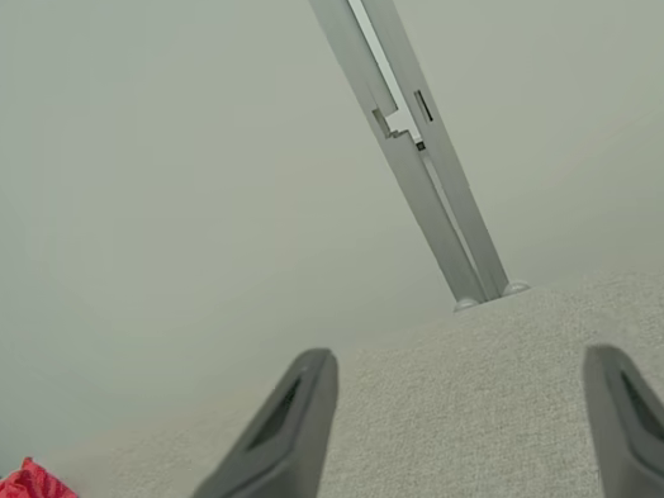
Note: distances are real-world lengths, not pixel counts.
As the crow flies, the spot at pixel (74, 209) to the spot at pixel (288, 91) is 35cm.
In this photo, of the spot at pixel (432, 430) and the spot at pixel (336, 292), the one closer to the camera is the spot at pixel (432, 430).
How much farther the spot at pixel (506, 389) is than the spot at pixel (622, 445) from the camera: 27cm.
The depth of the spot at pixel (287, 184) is 80cm.
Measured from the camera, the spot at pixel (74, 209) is 91cm away.
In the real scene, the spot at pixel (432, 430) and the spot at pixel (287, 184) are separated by 50cm, point to point.
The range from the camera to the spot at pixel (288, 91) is 76cm.
